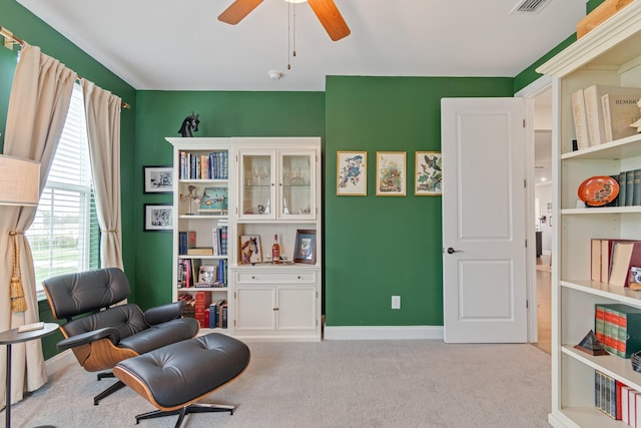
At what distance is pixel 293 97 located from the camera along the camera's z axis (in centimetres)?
379

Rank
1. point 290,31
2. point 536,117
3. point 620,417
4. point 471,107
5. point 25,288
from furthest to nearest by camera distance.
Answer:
point 536,117, point 471,107, point 290,31, point 25,288, point 620,417

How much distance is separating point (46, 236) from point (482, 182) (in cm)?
381

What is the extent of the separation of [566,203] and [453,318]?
1.65 meters

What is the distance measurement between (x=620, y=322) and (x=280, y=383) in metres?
2.13

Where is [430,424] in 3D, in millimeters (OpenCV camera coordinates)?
(656, 1259, 1975)

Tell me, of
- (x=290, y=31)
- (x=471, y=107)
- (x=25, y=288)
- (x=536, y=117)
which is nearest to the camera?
(x=25, y=288)

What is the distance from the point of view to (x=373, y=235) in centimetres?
340

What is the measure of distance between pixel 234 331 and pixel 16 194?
218cm

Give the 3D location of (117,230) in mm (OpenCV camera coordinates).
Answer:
(-1975, 156, 3213)

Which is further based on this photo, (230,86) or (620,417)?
(230,86)

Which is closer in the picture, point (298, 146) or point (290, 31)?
point (290, 31)

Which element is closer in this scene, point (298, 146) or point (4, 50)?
point (4, 50)

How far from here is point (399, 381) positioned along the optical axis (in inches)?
97.7

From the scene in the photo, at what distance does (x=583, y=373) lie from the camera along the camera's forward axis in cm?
198

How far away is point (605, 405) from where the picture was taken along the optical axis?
1888 mm

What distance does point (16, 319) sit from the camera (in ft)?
7.00

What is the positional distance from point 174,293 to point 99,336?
4.72 feet

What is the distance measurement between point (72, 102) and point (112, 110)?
1.16 feet

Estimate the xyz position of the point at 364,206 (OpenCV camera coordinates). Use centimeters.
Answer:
(45, -7, 340)

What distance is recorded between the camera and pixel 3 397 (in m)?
2.08

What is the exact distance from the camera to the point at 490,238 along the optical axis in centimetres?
319

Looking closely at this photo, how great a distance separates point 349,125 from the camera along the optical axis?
3412mm
